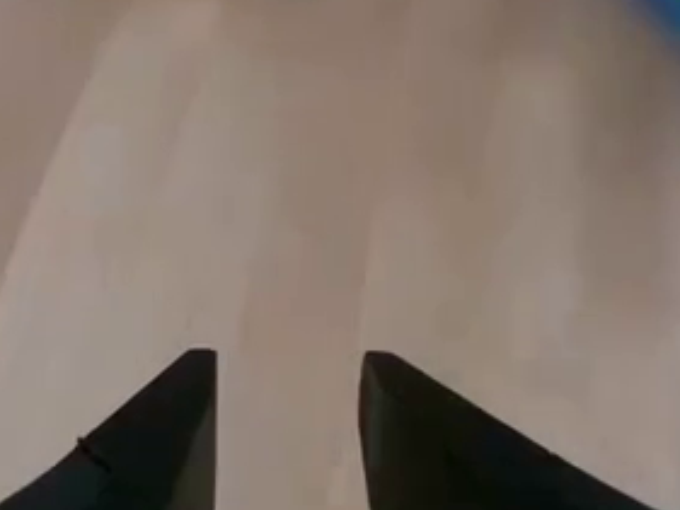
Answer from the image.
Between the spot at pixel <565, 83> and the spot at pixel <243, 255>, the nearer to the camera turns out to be the spot at pixel <243, 255>.
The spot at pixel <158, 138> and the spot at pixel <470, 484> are 0.286m apart.
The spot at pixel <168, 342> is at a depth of 0.293m.
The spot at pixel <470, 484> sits 0.071m from the camera.
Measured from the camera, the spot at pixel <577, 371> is 0.344m away.
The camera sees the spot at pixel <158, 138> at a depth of 0.333m.
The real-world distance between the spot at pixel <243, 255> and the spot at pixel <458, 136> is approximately 0.128m.
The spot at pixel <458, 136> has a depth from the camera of 0.385m.
